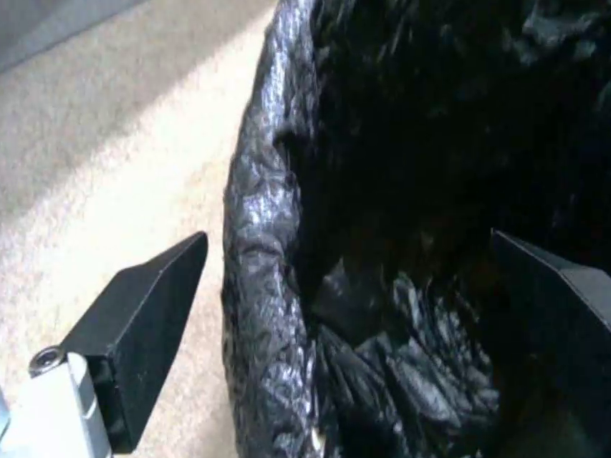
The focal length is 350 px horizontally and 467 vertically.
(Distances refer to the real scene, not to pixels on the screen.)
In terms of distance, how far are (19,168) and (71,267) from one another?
103 millimetres

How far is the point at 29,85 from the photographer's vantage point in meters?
0.403

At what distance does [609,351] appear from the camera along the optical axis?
2.74 inches

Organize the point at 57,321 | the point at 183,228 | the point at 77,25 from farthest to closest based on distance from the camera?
the point at 77,25 > the point at 183,228 > the point at 57,321

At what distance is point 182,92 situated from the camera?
0.442 metres

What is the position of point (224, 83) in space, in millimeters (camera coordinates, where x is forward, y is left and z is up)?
(458, 104, 140)

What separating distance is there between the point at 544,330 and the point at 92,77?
1.588 ft

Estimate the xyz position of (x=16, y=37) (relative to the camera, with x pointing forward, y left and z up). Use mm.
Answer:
(397, 317, 158)

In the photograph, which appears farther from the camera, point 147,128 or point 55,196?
point 147,128

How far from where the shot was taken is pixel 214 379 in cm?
32.1

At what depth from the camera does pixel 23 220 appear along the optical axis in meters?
0.348

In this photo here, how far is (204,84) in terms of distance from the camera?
17.82 inches

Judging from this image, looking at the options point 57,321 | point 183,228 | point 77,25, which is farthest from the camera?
point 77,25

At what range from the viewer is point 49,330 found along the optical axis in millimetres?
316

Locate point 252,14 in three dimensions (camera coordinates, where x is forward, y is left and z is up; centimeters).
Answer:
(51.2, 7.6, 23.2)

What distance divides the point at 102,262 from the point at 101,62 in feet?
0.662

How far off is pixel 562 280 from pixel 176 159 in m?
0.391

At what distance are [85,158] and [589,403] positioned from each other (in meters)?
0.440

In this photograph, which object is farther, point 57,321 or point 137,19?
point 137,19

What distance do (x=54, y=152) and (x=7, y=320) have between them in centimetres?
13.9

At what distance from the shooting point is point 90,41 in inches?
17.33

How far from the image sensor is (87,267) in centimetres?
34.4
